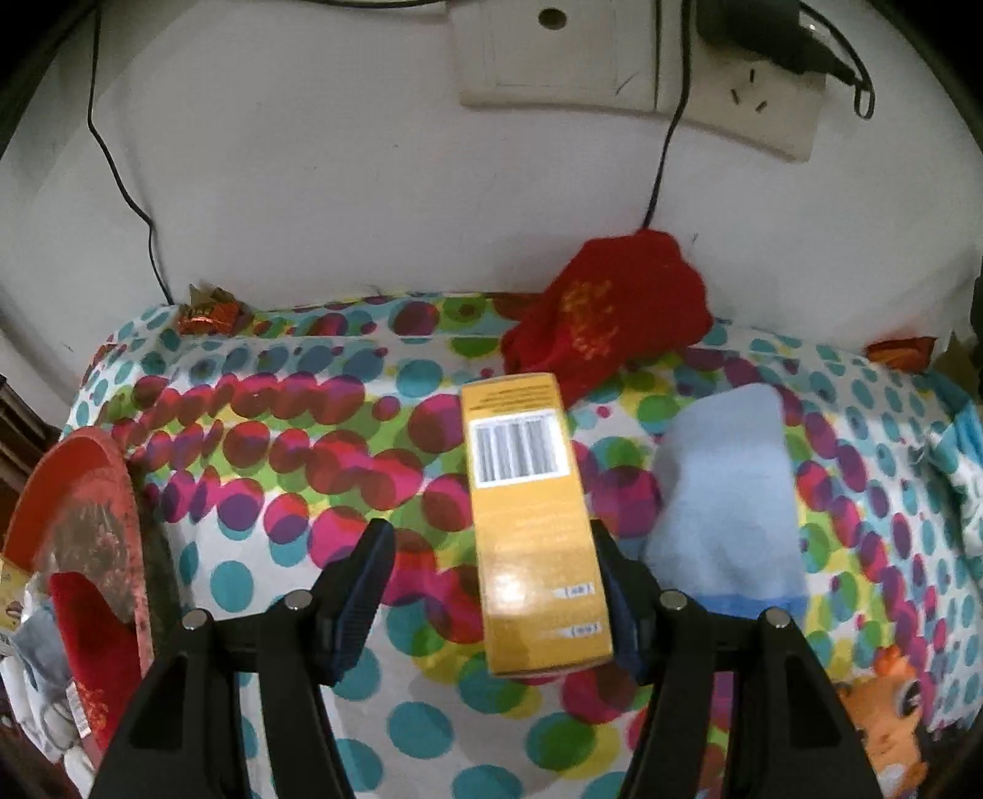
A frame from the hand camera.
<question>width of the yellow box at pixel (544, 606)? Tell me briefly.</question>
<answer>Around 2.9 centimetres across.</answer>
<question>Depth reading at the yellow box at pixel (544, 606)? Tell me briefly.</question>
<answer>Estimated at 8.3 centimetres.</answer>
